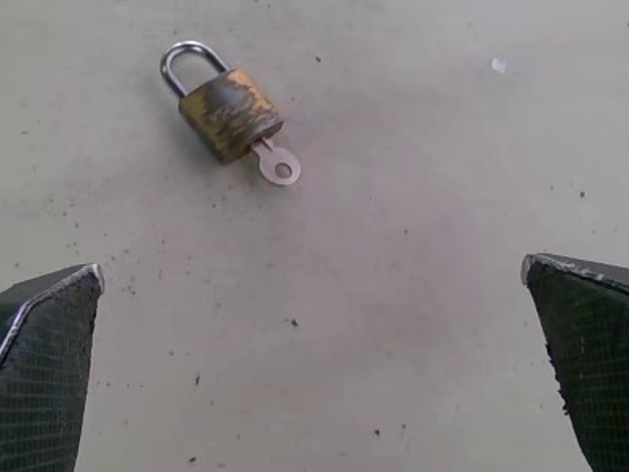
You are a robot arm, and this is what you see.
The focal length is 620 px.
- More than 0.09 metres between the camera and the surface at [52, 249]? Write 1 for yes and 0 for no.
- 1
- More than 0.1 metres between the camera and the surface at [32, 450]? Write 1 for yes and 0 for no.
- 0
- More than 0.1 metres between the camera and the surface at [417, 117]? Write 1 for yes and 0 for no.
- 1
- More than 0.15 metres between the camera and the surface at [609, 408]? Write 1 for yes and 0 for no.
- 0
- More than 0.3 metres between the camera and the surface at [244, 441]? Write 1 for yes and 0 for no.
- 0
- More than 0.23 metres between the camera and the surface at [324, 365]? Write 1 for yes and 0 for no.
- 0
